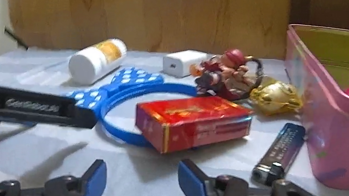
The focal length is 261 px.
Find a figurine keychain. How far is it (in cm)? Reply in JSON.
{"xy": [230, 74], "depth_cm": 25.9}
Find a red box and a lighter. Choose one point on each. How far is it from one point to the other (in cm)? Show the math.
Red box: at (192, 123), depth ~ 17.0 cm
Lighter: at (280, 151), depth ~ 17.8 cm
Offset across the image ~ 7.6 cm
Depth offset = 17.8 - 17.0 = 0.8 cm
Distance = sqrt(offset across the image**2 + depth offset**2) = sqrt(7.6**2 + 0.8**2) = 7.6 cm
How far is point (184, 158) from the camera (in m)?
0.197
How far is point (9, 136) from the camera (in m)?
0.244
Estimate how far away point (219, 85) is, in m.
0.259
